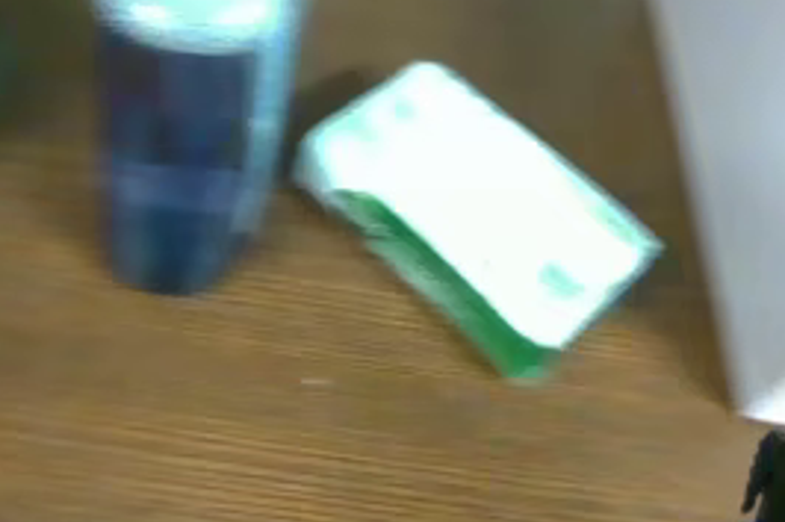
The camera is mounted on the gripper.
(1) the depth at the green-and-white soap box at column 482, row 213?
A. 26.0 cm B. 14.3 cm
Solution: A.
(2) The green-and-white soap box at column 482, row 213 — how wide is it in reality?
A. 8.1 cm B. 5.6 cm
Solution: B.
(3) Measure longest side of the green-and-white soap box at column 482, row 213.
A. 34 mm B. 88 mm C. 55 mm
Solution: B.
